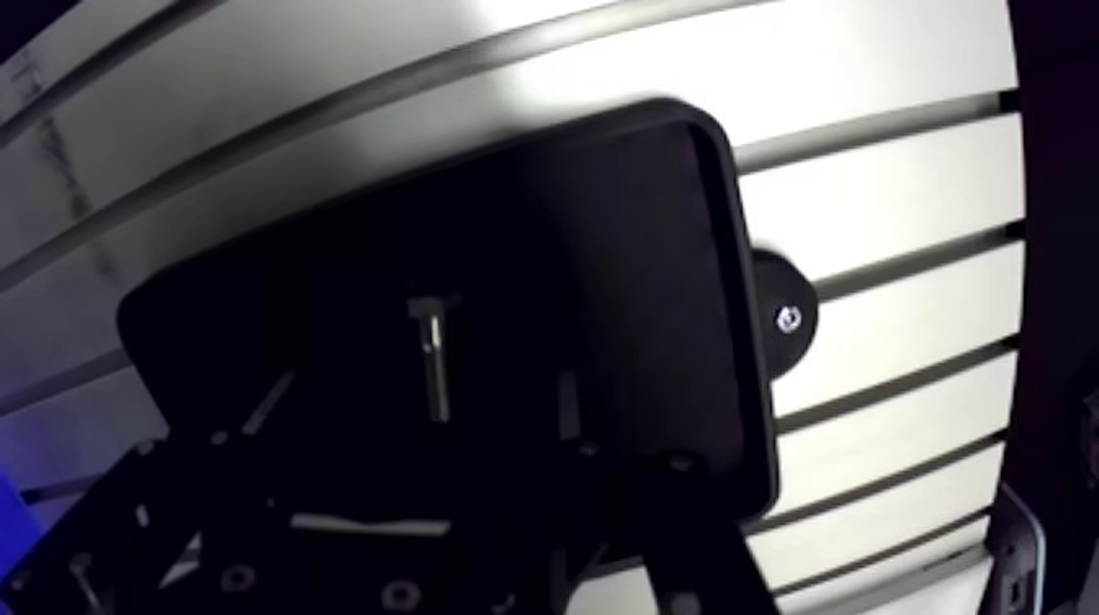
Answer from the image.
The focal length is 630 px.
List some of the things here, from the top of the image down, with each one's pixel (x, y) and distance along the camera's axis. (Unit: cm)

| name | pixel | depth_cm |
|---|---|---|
| black plastic tray | [612, 247] | 18.2 |
| silver metal bolt | [429, 311] | 17.3 |
| silver metal bolt | [789, 319] | 18.7 |
| silver metal bolt | [237, 578] | 8.1 |

